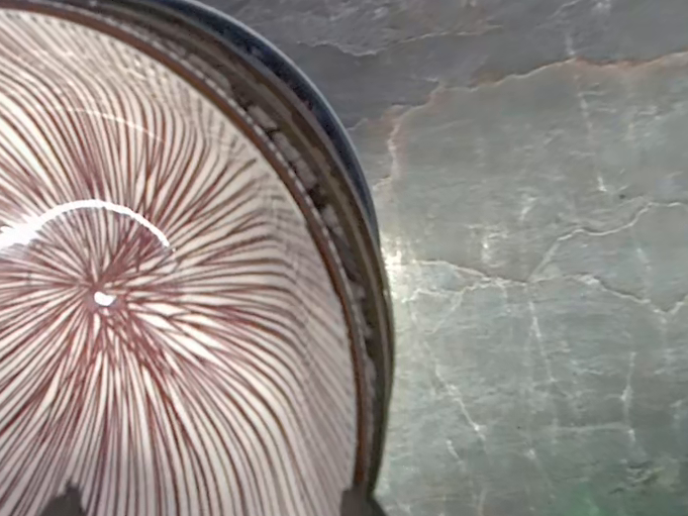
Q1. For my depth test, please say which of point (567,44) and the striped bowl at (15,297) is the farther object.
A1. Point (567,44).

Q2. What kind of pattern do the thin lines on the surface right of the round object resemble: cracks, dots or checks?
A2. Cracks

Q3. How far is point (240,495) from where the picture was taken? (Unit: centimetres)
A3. 13.0 centimeters.

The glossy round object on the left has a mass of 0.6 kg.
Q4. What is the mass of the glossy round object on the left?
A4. 0.6 kg

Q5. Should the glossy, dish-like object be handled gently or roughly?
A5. Gently

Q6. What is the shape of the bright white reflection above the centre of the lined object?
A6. A curved arc

